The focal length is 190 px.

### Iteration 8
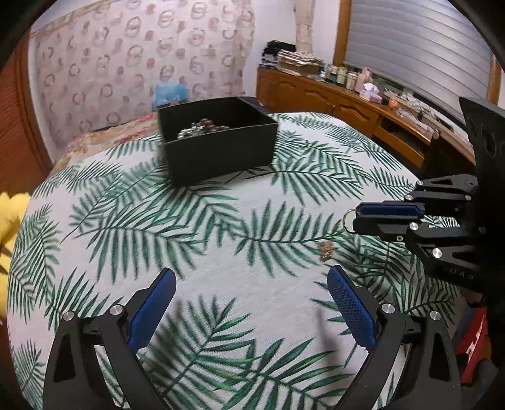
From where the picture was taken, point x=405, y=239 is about 10.3 centimeters away.
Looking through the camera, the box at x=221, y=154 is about 19.5 centimeters away.

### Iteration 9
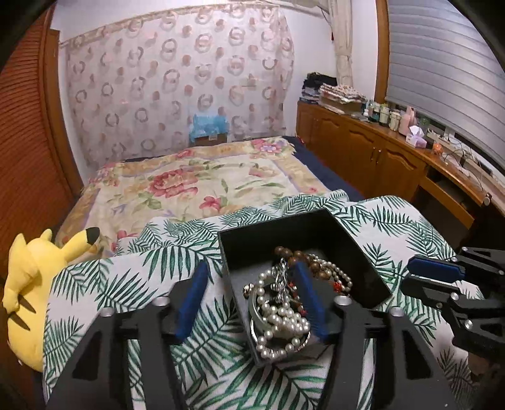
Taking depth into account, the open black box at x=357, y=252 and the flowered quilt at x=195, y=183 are 85.3 centimeters apart.
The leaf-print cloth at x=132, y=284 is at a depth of 19.4 centimeters.
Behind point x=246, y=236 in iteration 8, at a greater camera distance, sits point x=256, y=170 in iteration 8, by 6.3 centimeters.
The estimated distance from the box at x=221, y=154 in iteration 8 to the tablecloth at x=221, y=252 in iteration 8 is 10.2 centimeters.
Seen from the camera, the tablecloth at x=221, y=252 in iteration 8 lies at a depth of 15.4 centimeters.
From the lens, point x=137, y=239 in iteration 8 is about 15.3 centimeters away.
